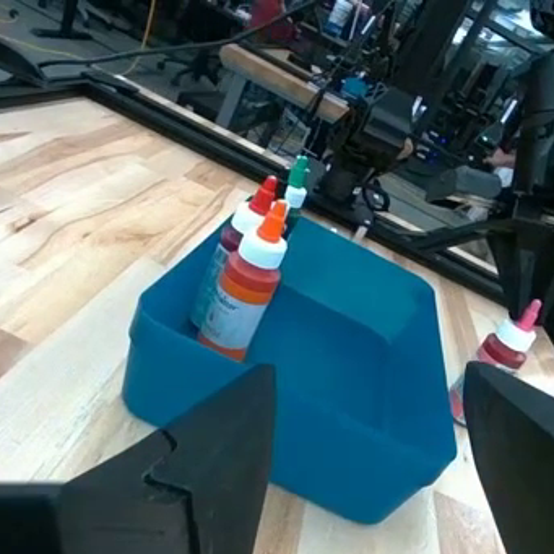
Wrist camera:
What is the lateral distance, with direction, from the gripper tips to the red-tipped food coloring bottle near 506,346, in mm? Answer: 130mm to the right
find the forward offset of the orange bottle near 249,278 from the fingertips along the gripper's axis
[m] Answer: 0.209m
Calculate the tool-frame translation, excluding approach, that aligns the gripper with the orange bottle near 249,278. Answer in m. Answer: 0.058m to the left, 0.044m down
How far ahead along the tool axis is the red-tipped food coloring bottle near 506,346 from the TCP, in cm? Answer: 27.9cm
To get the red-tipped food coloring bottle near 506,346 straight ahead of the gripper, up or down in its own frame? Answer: down
